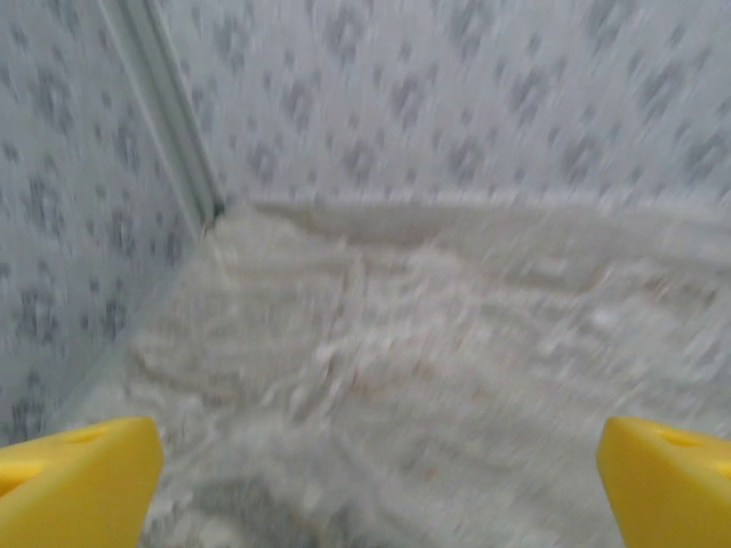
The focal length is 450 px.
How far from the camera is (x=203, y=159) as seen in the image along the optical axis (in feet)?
1.720

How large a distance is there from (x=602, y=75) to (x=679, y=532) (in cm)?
43.3

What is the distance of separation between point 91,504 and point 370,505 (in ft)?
0.640

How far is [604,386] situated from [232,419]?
24.2 cm

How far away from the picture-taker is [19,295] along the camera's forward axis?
33.6 cm

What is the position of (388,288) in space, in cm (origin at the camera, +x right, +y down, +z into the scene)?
(1.5, 1.1, 38.0)

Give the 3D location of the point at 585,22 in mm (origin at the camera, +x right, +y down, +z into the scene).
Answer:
(185, -218, 382)

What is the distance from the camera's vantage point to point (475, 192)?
49.2 centimetres

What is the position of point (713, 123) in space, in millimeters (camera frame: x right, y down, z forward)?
(320, -141, 414)

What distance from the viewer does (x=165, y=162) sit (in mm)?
496

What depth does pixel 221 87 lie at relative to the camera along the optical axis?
1.547ft

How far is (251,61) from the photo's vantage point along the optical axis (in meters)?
0.449

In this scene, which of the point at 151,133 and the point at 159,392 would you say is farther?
the point at 151,133

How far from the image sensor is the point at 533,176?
0.476 meters

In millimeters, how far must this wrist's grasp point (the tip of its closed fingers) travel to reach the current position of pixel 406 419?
197

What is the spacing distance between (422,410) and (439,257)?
16.1 centimetres

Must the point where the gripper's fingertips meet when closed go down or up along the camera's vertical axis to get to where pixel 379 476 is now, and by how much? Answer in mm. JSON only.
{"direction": "down", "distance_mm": 80}

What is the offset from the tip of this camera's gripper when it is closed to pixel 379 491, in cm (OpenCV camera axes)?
(0.3, 8.5, 15.5)

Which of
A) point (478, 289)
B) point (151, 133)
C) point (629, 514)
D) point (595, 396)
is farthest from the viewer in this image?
point (151, 133)

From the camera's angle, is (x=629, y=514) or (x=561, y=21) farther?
(x=561, y=21)

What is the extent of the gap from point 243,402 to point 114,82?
334mm

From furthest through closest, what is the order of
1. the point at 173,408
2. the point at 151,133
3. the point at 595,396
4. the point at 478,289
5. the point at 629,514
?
the point at 151,133 → the point at 478,289 → the point at 173,408 → the point at 595,396 → the point at 629,514

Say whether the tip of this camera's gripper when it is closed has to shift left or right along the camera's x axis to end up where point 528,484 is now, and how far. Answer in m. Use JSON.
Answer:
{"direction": "right", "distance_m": 0.084}

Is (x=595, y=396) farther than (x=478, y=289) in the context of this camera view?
No

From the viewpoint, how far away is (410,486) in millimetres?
248

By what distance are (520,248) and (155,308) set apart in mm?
327

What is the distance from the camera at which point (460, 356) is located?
0.315 m
